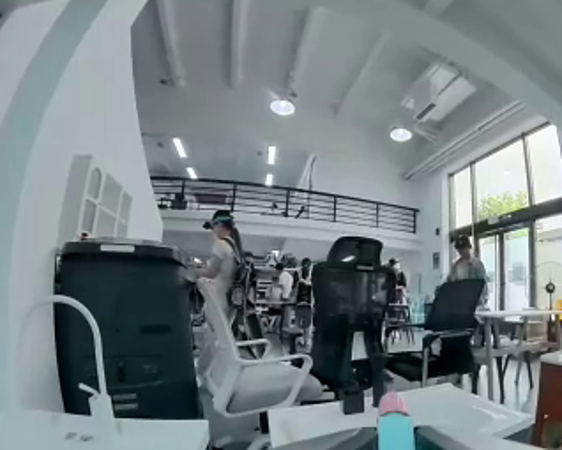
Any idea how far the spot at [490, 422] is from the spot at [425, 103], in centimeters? 546.2 cm
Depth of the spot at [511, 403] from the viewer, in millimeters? 1257 mm
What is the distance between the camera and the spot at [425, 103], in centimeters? 453.5 cm
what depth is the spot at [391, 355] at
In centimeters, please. 140.4 cm
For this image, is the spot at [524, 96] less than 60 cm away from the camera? Nope
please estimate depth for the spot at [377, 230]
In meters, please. 6.396 m
